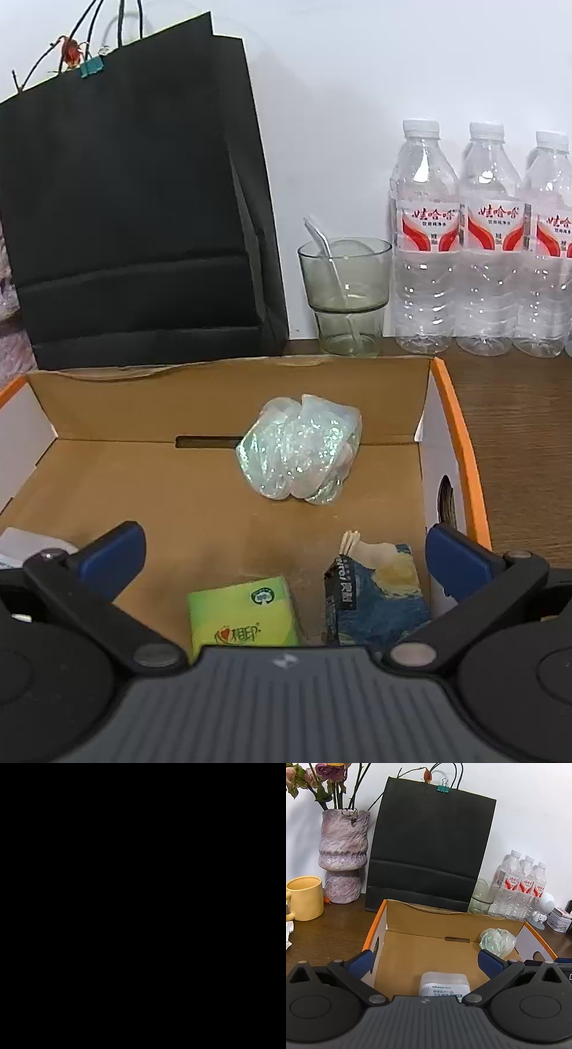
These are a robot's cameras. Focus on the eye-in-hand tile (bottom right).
Compute the norm of the vector from the black paper bag @ column 431, row 851 to the yellow mug @ column 305, row 902.
Answer:
The distance is about 11.7 inches.
From where this photo was taken, how far away is the black paper bag @ column 431, row 851?
Answer:
Its depth is about 13.8 inches.
Which is the closer of the two, the frosted cotton-swab tub @ column 444, row 984 or point column 356, row 825?
Answer:
That would be the frosted cotton-swab tub @ column 444, row 984.
Where along the depth axis is the cardboard box @ column 450, row 915, counting from the camera?
Answer:
Depth: 12.8 inches.
Estimate depth: the purple vase @ column 343, row 851.
Answer:
Approximately 12.6 inches.
Say the depth of the yellow mug @ column 305, row 902.
Answer:
Roughly 10.8 inches.
Can you see whether point column 442, row 904 or point column 439, row 787 is farther from the camera?
Answer:
Point column 442, row 904 is further away.
Could you work out the distance between the cardboard box @ column 450, row 915 and point column 442, row 904?
Answer:
Straight line: 3.1 inches.
